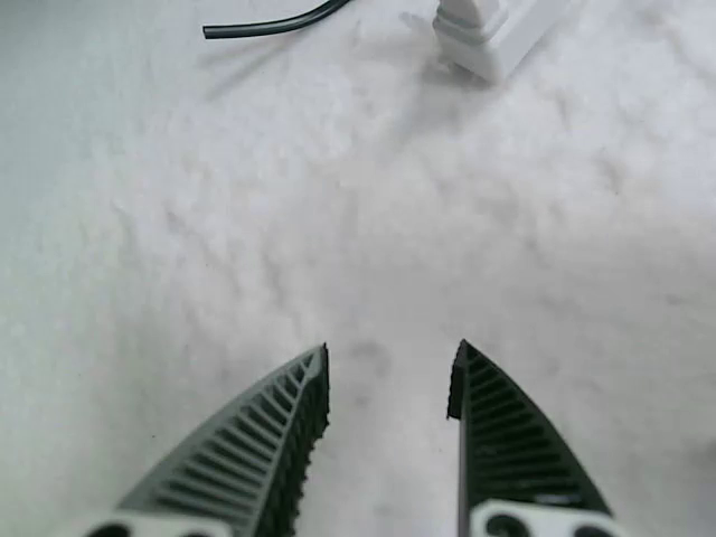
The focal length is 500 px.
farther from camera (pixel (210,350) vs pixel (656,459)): pixel (210,350)
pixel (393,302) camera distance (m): 0.17
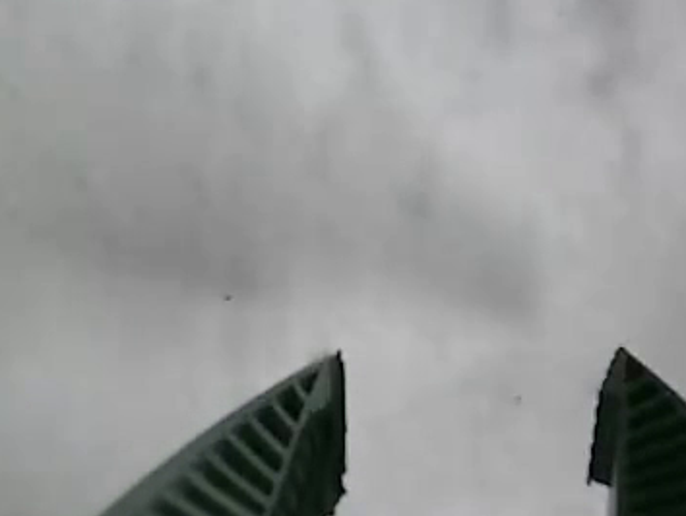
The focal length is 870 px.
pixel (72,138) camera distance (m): 0.13
